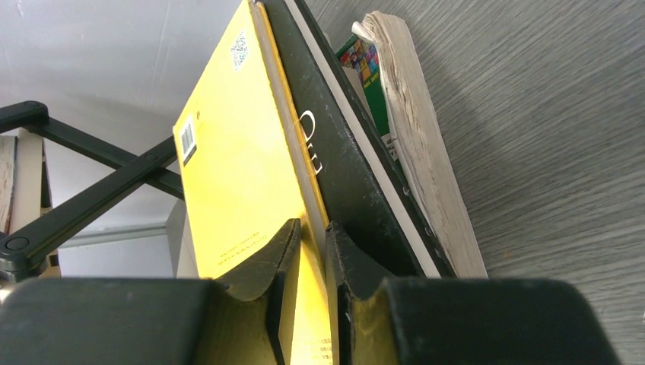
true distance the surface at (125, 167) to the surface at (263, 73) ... 9 in
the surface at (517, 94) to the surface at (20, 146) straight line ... 18 in
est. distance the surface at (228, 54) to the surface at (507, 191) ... 7 in
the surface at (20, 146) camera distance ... 13 in
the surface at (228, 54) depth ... 8 in
